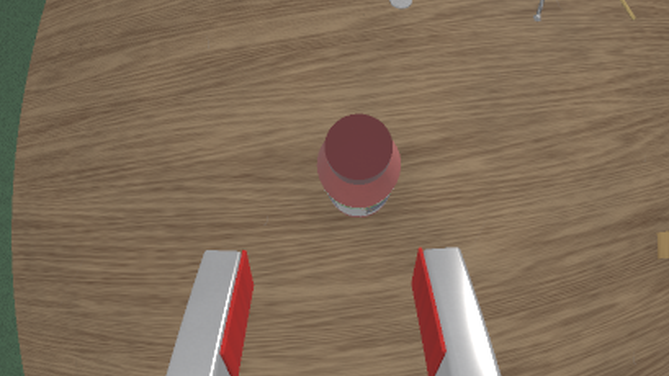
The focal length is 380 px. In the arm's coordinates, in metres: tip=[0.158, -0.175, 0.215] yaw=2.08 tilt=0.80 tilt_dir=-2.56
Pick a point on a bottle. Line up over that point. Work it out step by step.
Bottle: at (359, 161)
Going straight down, the gripper lands at: (348, 256)
Error right in the image ≈ 0.008 m
Error up in the image ≈ 0.043 m
Image right, in the arm's axes = (cos(yaw), sin(yaw)) = (cos(2.08), sin(2.08)) = (-0.487, 0.873)
Image up, in the arm's axes = (-sin(yaw), cos(yaw)) = (-0.873, -0.487)
Move = error right × image right + error up × image up = 0.008 × (-0.487, 0.873) + 0.043 × (-0.873, -0.487) = (-0.041, -0.014) m
Target = tip + move = (0.158, -0.175) + (-0.041, -0.014) = (0.117, -0.189) m
Length of the move = √((-0.041)² + (-0.014)²) = 0.043 m
Lined up before moving (within 0.02 m)? 0.043 ≥ 0.02, so no
